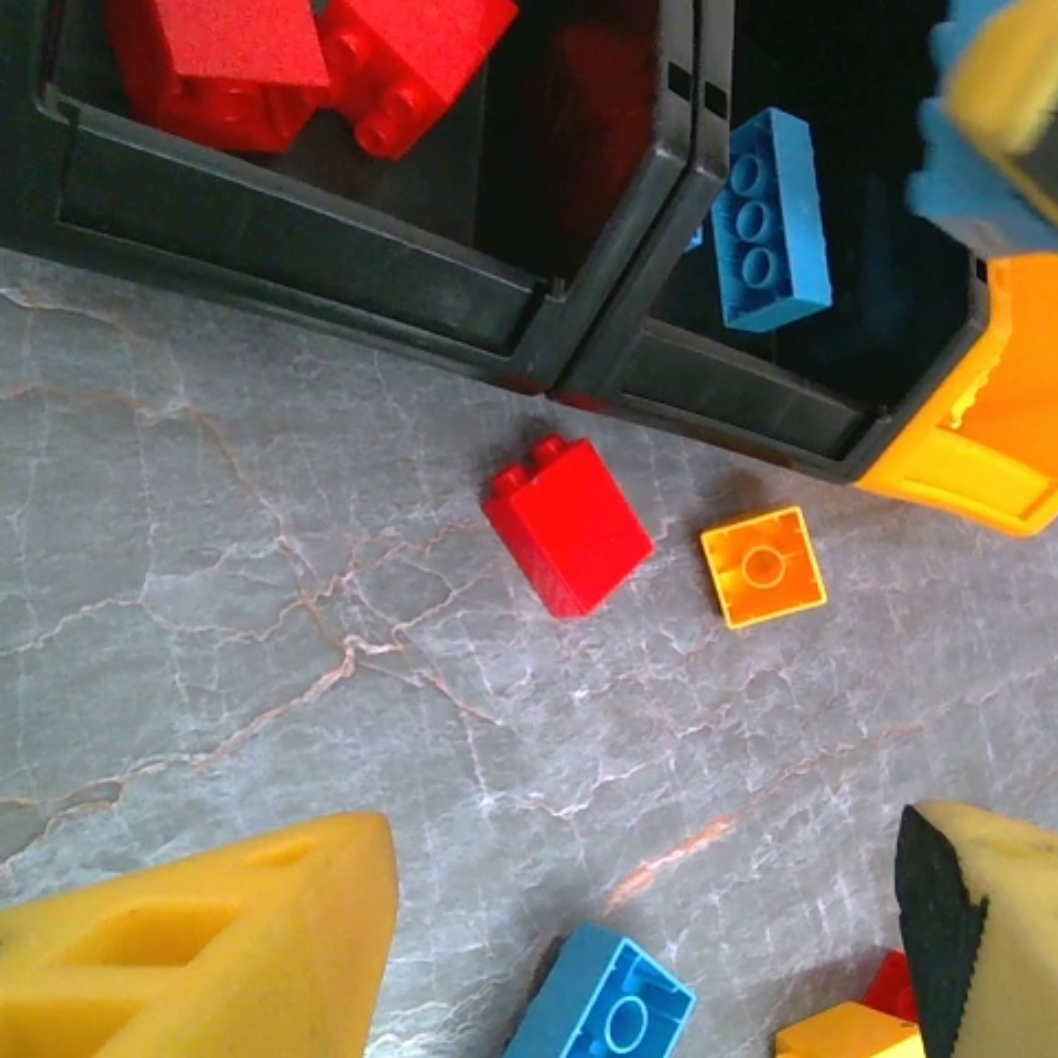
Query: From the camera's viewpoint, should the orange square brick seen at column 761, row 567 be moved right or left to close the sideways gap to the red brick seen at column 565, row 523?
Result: left
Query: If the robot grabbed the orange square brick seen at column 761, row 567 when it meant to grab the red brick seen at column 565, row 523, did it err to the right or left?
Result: right
